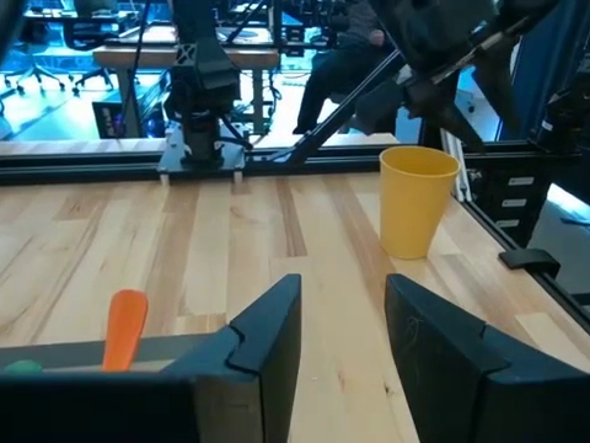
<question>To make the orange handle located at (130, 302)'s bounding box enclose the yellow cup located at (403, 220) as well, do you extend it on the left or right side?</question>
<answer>right</answer>
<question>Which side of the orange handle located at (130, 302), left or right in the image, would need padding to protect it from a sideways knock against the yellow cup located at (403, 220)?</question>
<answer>right</answer>
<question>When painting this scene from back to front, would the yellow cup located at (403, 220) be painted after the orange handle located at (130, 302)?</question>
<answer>no</answer>
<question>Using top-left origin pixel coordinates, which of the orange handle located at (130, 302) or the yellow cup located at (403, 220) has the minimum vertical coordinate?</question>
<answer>the yellow cup</answer>
